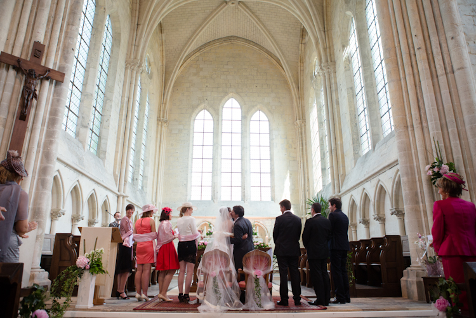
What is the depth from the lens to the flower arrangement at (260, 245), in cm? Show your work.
Opposite edges: (253, 245), (270, 247)
Real span across the view ≈ 39.6 cm
Span in pixels = √((270 − 253)² + (247 − 245)²) = 17 px
Focal length ≈ 340 px
Depth = focal length × real span ÷ span in pixels = 340 × 39.6 ÷ 17 = 792.0 cm
